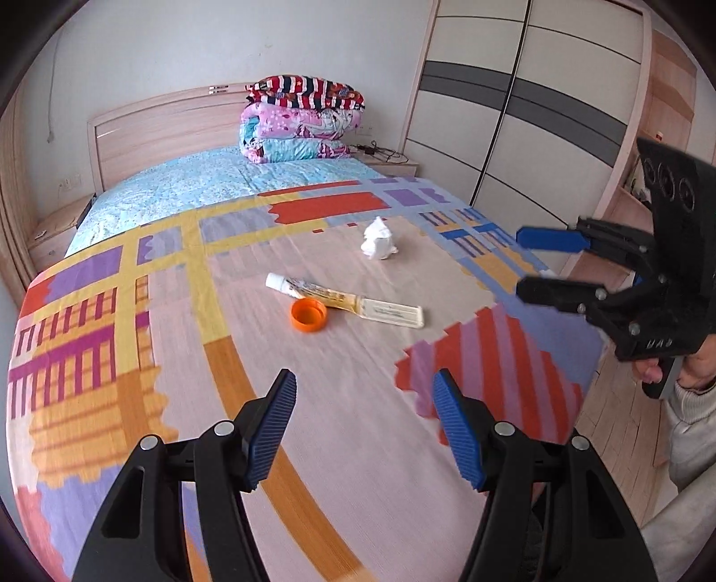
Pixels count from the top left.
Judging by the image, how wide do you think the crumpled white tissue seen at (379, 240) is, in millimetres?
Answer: I'd say 38mm.
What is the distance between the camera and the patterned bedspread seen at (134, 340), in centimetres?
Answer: 17.5cm, roughly.
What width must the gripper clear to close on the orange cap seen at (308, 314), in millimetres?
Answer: 33mm wide.
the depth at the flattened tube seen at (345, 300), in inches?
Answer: I'd say 10.1in.
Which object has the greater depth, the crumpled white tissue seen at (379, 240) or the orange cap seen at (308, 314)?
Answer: The crumpled white tissue, I'd say.
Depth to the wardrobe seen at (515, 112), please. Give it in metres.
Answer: 1.253m, roughly.
